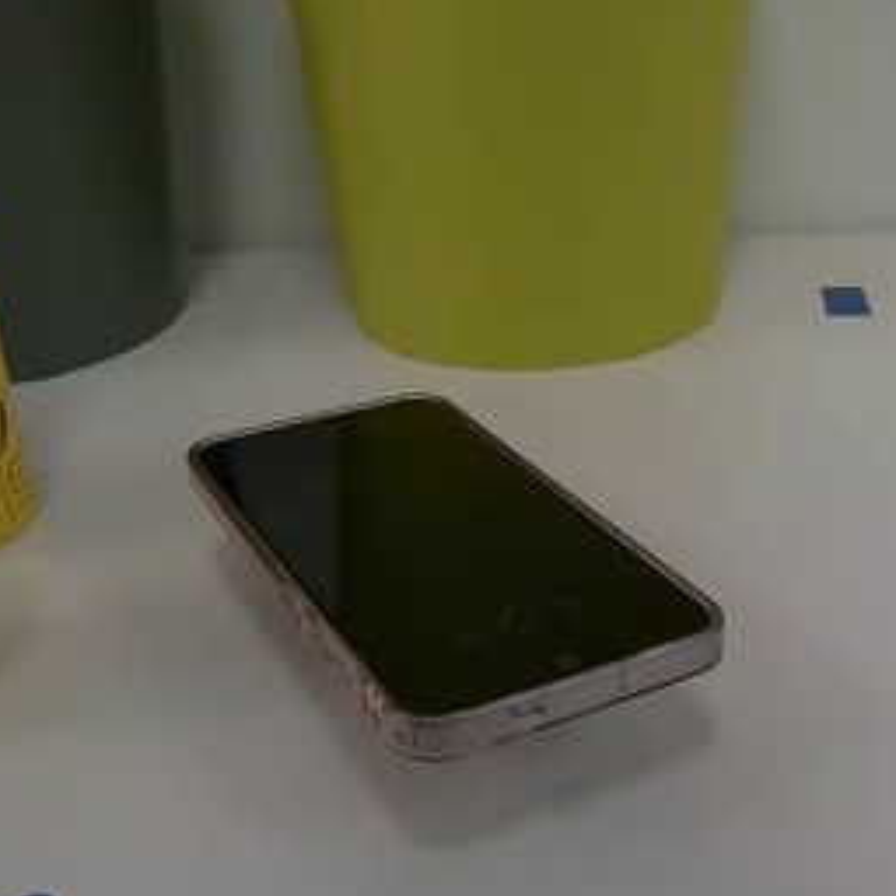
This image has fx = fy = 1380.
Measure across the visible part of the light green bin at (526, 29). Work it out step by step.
Actual size ~ 16.8 cm
Opposite edges: (299, 29), (747, 29)
Apparent size = 747 - 299 = 448 px
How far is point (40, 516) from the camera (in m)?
0.441
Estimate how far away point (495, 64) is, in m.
0.480
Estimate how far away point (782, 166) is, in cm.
67.8
